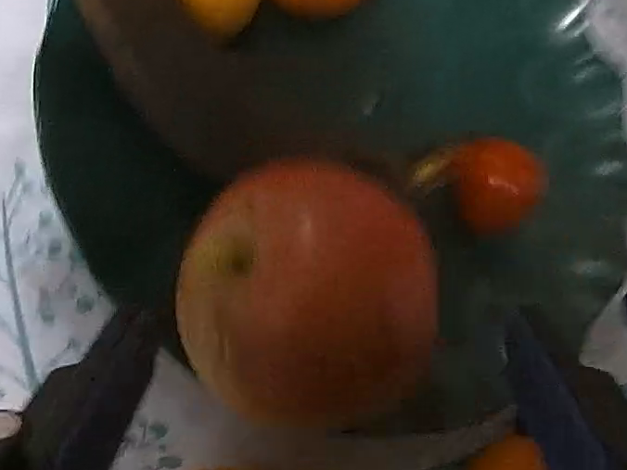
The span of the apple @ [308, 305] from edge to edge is 6 cm.
